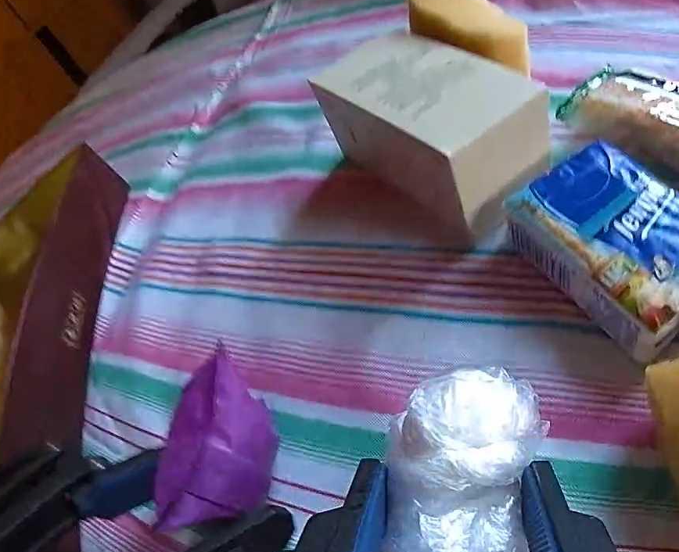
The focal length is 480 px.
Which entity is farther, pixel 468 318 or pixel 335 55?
pixel 335 55

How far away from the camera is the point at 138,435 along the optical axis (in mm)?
203

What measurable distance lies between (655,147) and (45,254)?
0.305 m

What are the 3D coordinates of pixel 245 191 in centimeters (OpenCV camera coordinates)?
(-5.4, -4.8, 26.4)

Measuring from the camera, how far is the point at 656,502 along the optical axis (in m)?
0.107

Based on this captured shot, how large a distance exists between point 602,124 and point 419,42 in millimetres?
87

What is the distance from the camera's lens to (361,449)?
0.158m

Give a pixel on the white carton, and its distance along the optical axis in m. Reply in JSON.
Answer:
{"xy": [445, 130], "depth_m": 0.156}

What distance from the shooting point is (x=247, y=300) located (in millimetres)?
218

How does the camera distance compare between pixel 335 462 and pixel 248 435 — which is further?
pixel 335 462

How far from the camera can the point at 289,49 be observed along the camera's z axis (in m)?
0.351

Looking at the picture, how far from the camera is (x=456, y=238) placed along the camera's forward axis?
19.1cm

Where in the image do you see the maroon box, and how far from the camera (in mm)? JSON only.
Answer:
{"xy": [62, 301], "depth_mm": 240}

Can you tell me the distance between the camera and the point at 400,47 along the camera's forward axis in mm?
198

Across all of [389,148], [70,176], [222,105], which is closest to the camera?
[389,148]

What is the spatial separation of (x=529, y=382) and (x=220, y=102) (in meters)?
0.311

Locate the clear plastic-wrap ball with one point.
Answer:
[461, 489]

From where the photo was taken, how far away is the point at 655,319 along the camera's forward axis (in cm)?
11.6

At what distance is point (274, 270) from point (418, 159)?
0.086 m

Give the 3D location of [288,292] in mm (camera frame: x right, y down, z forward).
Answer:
(-23, 7, 211)
